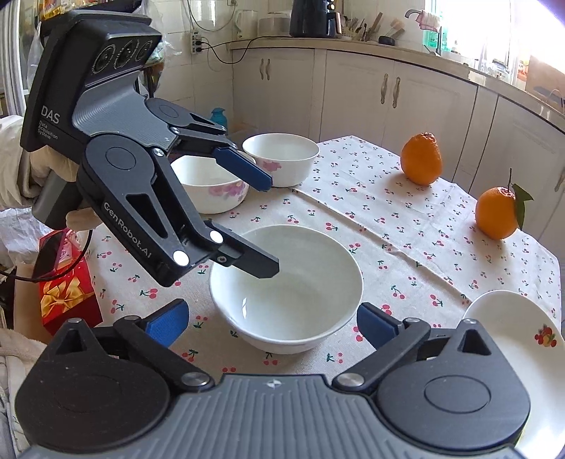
Order the red gift box at (63, 293) and the plain white bowl at (286, 286) by distance to the camera: which is closest?
Answer: the plain white bowl
How far back from the lens is the surface at (346, 111)?
Answer: 1.161 metres
Report the depth value at the surface at (285, 23).
Answer: 1.231 metres
camera to the surface at (315, 189) distance pls
Answer: 0.382 metres
I'm wondering how far the plain white bowl at (286, 286) is from the red gift box at (63, 293).
Answer: 0.433 metres
The surface at (207, 75) — depth?
Answer: 1.550 metres
Does the camera see the surface at (425, 105) from a shorter distance than the surface at (451, 236)? (Y/N)
Answer: N
How far back from the lens is the surface at (451, 211)?
Answer: 0.363 metres
